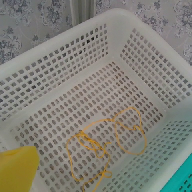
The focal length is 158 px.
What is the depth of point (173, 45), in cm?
30.0
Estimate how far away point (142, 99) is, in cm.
34.6
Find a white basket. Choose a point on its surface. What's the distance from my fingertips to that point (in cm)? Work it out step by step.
Where the fingertips would meet: at (115, 155), depth ≈ 9.3 cm
White basket: at (183, 76), depth ≈ 27.6 cm
Ahead = object depth − fingertip depth = 27.6 − 9.3 = 18.3 cm
Right of the fingertips ≈ 12.2 cm
Down from the fingertips ≈ -7.0 cm
Distance = √(ahead² + right² + down²) = √(18.3² + 12.2² + (-7.0)²) = 23.1 cm
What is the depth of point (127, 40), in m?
0.322
